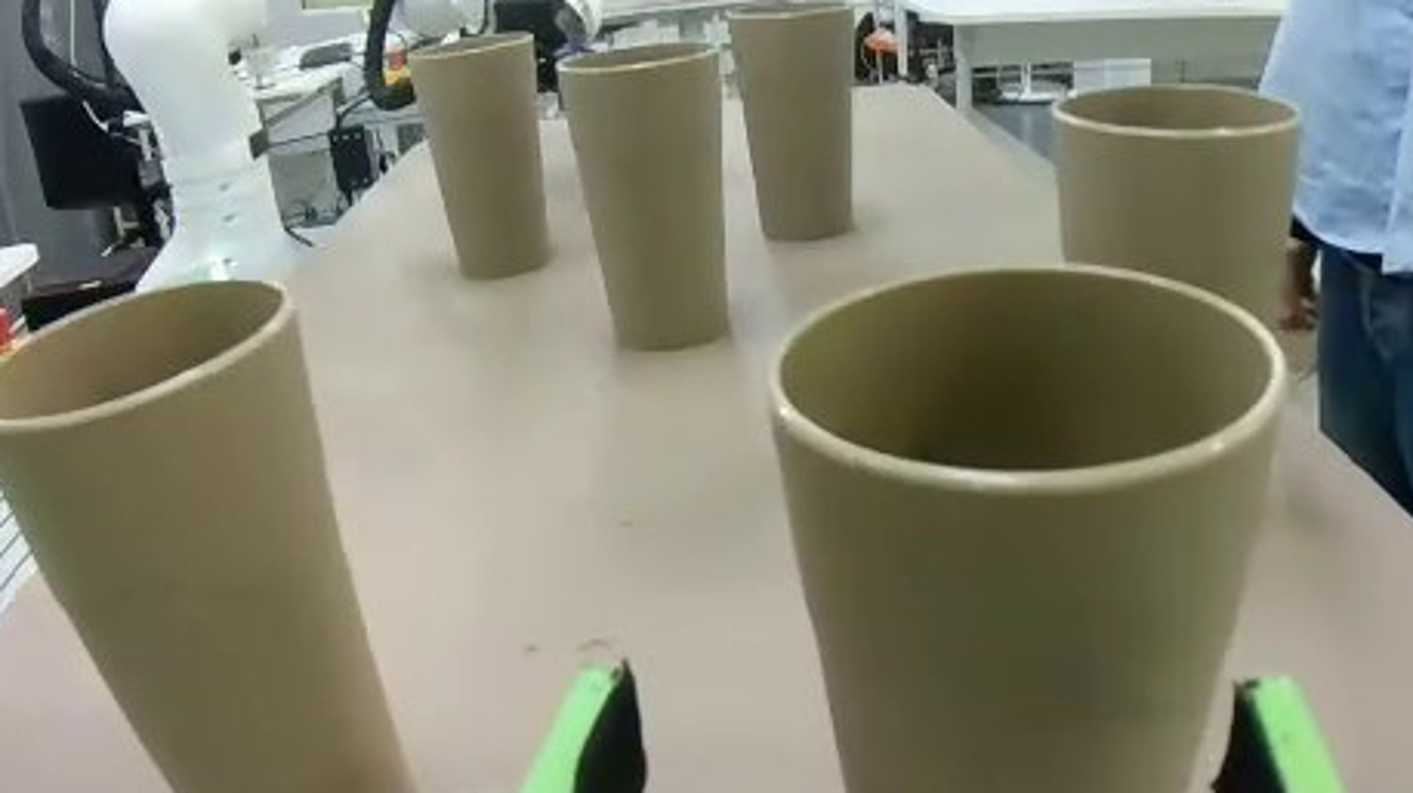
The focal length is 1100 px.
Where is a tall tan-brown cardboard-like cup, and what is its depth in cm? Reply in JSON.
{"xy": [1022, 544], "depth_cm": 15.0}
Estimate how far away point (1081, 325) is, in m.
0.219
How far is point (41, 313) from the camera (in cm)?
208.6
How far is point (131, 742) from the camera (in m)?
0.314
